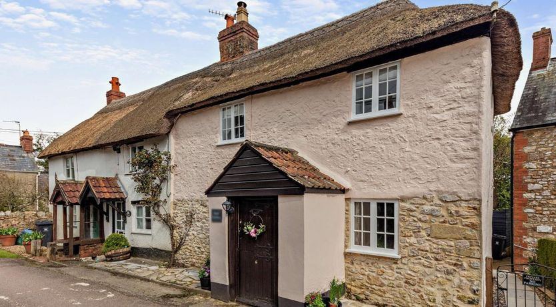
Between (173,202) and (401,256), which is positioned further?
(173,202)

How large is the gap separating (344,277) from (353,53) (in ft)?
16.0

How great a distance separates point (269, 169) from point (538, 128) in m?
9.63

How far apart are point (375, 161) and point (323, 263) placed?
2.37m

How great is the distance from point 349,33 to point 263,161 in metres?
4.68

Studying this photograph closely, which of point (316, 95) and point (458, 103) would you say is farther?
point (316, 95)

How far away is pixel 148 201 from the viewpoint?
1135 cm

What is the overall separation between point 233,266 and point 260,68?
20.7 ft

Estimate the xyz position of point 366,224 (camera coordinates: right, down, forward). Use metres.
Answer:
(1.89, 1.52, 7.08)

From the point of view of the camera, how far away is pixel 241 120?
9695mm

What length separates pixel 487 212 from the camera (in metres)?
7.38

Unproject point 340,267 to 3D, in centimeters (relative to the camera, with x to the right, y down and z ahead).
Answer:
(134, 245, 711)

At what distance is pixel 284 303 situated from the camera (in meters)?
6.41

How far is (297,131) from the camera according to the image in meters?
8.30

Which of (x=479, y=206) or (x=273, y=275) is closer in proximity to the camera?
(x=479, y=206)

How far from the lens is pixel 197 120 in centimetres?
1084

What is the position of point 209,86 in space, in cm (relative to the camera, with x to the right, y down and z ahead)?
(-252, -245, 1205)

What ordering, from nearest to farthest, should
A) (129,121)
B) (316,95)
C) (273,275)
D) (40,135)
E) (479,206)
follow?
(479,206), (273,275), (316,95), (129,121), (40,135)

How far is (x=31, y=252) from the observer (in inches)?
539

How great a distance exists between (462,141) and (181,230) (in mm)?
8685

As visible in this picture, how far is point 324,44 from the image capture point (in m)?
9.53

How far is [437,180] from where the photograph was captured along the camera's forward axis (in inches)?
244

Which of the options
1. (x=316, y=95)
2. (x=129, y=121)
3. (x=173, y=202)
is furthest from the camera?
(x=129, y=121)
